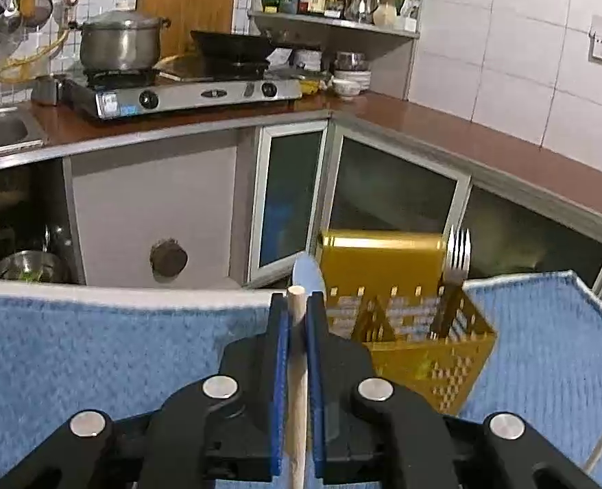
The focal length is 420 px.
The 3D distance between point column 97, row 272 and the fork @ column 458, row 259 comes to 41.1 inches.
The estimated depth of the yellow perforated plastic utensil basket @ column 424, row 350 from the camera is 10.9 inches.
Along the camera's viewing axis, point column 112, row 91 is 37.0 inches out.
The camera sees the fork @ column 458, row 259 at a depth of 13.4 inches.
